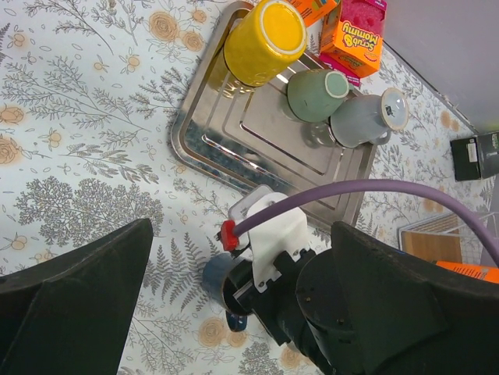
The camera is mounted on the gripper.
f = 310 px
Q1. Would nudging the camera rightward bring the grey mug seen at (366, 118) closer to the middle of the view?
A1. yes

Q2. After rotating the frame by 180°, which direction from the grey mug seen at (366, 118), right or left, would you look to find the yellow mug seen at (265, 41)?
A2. right

